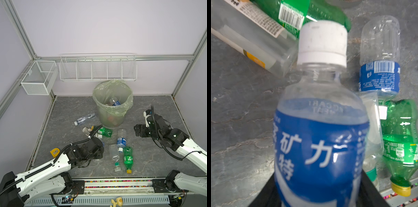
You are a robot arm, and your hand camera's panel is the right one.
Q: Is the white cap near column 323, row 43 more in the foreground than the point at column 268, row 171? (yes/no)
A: Yes
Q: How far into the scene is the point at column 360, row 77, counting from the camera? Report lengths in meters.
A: Maybe 0.212 m.
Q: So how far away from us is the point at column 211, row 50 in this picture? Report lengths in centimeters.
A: About 16.7 cm from the camera.
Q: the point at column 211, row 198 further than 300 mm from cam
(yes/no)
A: No
